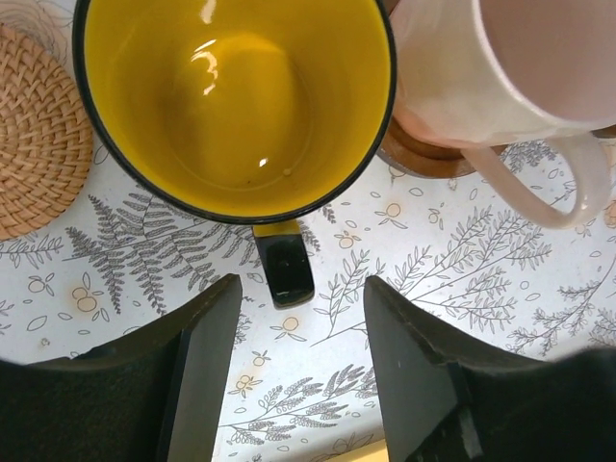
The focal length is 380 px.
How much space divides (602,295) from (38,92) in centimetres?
35.6

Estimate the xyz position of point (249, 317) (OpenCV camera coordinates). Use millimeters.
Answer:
(-34, 45, 207)

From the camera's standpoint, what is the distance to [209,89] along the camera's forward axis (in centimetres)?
17.3

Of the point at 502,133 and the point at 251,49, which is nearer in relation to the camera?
the point at 502,133

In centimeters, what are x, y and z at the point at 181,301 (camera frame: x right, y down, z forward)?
(-6.8, 3.5, 19.7)

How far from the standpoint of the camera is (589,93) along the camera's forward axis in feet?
0.48

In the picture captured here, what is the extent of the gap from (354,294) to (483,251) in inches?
3.45

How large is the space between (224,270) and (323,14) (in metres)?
0.13

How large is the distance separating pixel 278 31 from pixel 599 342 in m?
0.29

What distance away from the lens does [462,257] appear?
231mm

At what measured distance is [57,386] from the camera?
4.4 cm

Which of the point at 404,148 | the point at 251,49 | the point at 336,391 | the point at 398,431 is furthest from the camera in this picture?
the point at 336,391

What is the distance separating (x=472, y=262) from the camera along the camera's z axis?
23.3 cm

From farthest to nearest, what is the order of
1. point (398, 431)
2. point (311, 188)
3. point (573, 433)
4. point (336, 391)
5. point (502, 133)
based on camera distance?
point (336, 391) → point (502, 133) → point (311, 188) → point (398, 431) → point (573, 433)

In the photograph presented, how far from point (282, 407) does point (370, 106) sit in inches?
6.91

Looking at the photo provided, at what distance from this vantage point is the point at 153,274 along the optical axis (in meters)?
0.19

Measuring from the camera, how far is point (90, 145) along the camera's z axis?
0.571 feet

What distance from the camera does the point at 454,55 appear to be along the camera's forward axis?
0.413ft

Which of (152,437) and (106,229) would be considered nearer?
(152,437)

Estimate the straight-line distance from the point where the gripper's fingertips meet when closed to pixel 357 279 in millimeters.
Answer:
76

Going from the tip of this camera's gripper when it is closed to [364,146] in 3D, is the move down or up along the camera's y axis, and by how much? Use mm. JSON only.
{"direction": "up", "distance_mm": 46}

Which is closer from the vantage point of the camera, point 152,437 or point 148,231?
point 152,437

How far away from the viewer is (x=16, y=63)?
0.16 meters

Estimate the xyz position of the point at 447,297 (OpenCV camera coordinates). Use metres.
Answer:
(0.085, 0.038, 0.232)

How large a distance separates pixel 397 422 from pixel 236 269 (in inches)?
4.90

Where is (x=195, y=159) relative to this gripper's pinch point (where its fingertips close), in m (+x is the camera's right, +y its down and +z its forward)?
(-0.050, -0.055, 0.026)

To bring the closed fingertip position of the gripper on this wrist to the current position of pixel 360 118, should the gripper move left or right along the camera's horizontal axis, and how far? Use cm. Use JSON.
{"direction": "right", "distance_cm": 2.0}
